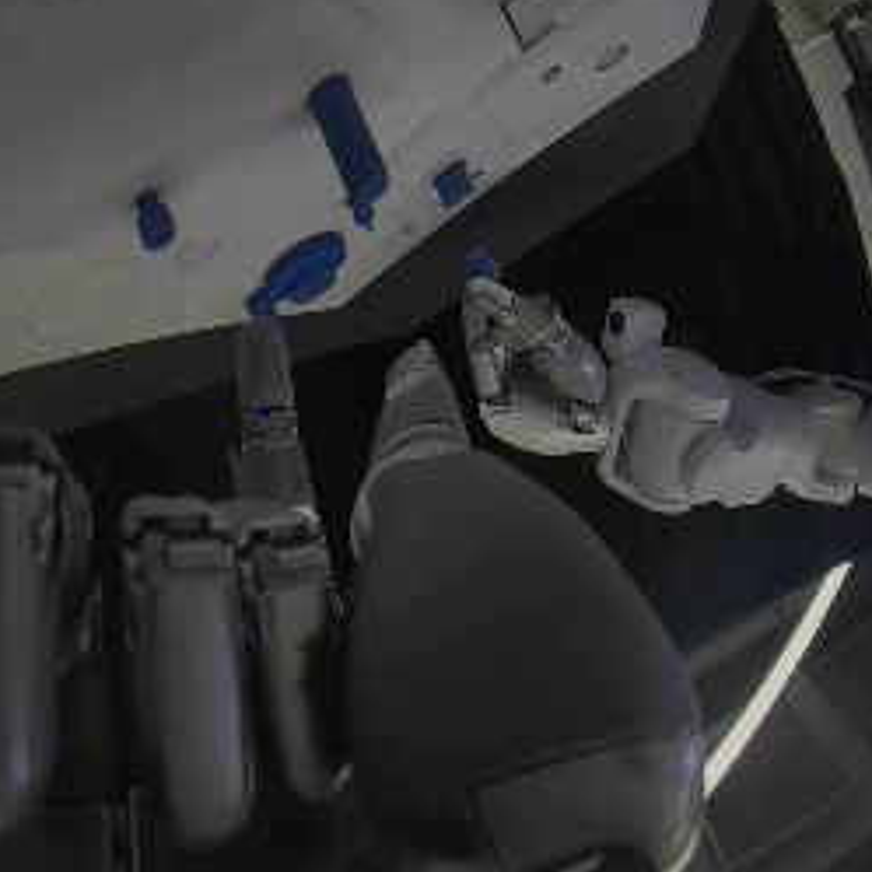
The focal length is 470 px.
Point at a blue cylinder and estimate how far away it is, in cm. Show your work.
Position in the image: (330, 103)
Opposite edges: (326, 82), (374, 202)
Apparent size = √((374 - 326)² + (202 - 82)²) = 129 px
Physical size ≈ 4.0 cm
Distance from the camera = focal length × physical size / apparent size = 470 × 4.0 / 129 = 14.6 cm
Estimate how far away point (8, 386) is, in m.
0.226
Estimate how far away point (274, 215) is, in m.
0.231
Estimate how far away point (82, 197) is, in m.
0.126
